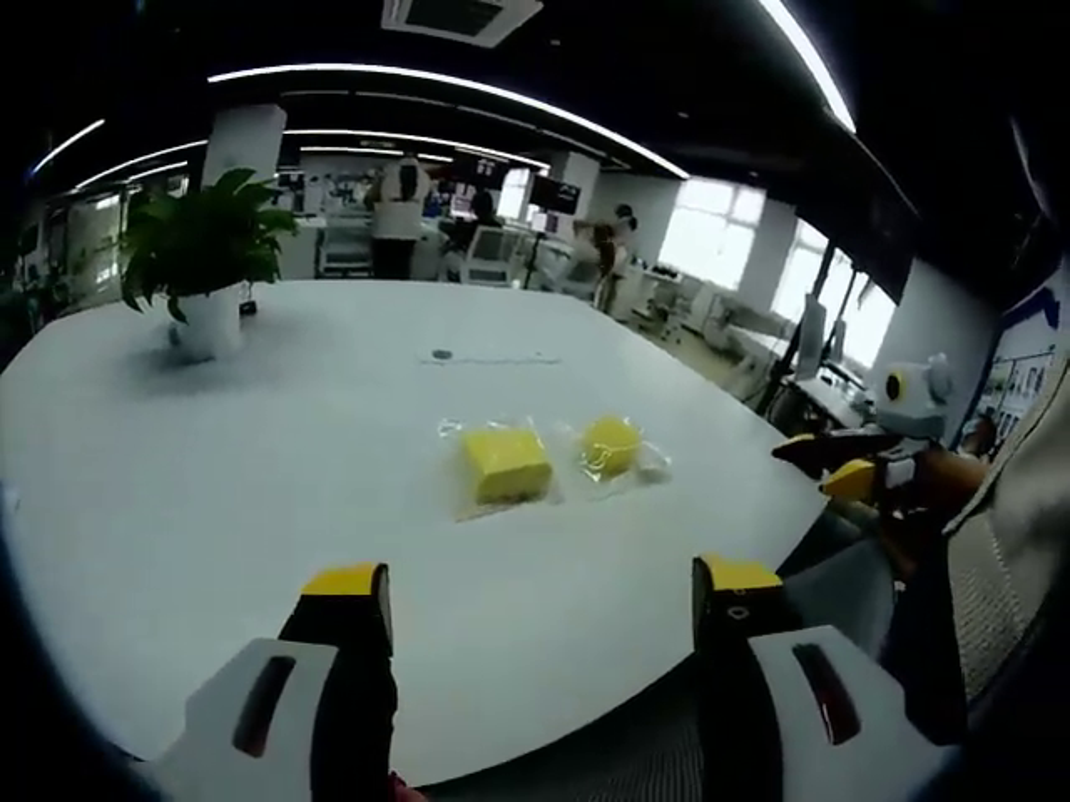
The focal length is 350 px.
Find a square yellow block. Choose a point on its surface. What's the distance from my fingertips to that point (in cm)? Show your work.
Where the fingertips would meet: pixel (534, 538), depth: about 12.4 cm
Square yellow block: pixel (507, 458), depth: about 37.1 cm
Ahead = object depth - fingertip depth = 37.1 - 12.4 = 24.7 cm
Right of the fingertips: about -3.4 cm
Down from the fingertips: about 1.0 cm
Distance = sqrt(ahead^2 + right^2 + down^2) = sqrt(24.7^2 + (-3.4)^2 + 1.0^2) = 25.0 cm
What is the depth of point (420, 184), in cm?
230.0
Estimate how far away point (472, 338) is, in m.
0.753
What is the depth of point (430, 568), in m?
0.273
